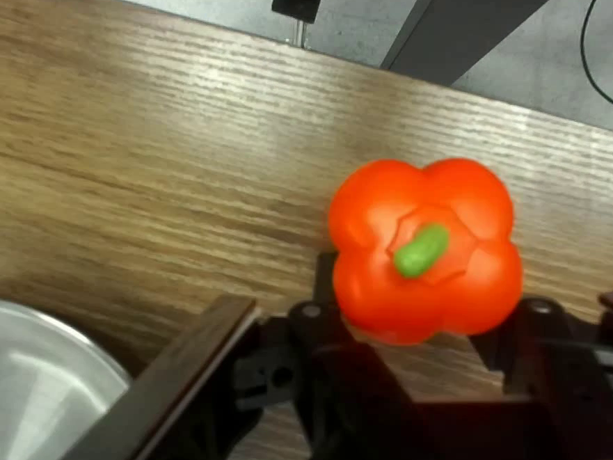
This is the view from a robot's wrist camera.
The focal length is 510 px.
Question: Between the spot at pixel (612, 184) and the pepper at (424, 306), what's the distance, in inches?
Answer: 4 in

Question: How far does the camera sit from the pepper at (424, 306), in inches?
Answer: 5 in

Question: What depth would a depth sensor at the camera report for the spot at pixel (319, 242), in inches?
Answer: 7 in

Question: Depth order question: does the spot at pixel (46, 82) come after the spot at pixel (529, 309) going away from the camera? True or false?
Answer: true

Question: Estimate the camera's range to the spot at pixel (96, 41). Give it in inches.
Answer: 7 in

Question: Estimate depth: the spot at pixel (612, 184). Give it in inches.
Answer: 7 in

